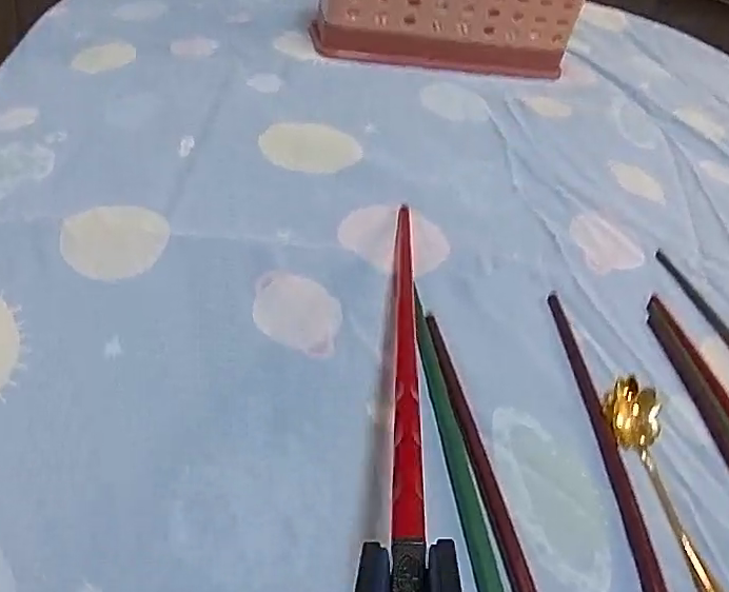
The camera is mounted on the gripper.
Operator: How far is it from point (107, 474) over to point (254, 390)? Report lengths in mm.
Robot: approximately 59 millimetres
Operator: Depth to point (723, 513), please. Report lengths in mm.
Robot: approximately 207 millimetres
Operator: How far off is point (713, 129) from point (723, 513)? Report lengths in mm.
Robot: approximately 368 millimetres
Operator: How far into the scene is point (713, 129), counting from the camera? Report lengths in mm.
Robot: approximately 462 millimetres
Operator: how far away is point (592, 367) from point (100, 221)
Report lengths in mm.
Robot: approximately 222 millimetres
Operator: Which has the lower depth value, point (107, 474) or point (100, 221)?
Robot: point (107, 474)
